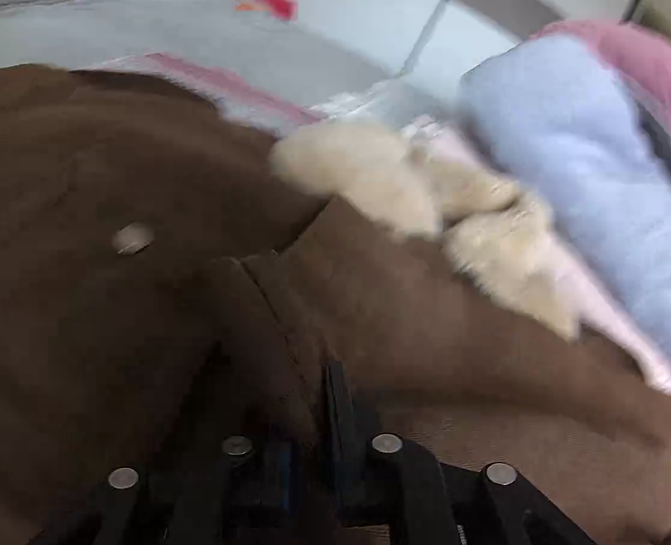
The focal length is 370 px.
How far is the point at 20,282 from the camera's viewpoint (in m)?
0.105

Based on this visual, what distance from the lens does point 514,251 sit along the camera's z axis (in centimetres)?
25.3

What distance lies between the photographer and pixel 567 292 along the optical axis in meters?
0.270

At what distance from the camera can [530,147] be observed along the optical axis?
0.915 feet

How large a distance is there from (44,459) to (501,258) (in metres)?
0.278

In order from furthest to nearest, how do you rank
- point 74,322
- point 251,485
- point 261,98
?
point 261,98 → point 74,322 → point 251,485

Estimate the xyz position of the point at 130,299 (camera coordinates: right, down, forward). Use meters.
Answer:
(-0.082, 0.011, 0.132)

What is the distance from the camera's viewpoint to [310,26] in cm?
162.4

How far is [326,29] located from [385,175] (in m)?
1.819

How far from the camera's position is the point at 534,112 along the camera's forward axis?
26.9 centimetres

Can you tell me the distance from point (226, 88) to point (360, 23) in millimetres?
1631

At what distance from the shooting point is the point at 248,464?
7.0cm

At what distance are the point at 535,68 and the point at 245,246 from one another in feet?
0.968

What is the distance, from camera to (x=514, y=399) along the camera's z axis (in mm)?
180

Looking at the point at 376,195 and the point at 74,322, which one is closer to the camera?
the point at 74,322

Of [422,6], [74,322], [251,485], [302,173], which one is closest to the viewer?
[251,485]

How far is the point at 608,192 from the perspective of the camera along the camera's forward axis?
0.847 ft

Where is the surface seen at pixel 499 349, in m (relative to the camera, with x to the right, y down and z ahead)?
(0.097, 0.045, 0.200)

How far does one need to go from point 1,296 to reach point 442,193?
0.283 m

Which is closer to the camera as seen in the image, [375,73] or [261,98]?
[261,98]

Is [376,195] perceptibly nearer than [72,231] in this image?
No

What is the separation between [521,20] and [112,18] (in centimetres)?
182.0

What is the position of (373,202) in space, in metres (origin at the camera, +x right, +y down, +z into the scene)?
(0.025, -0.046, 0.238)
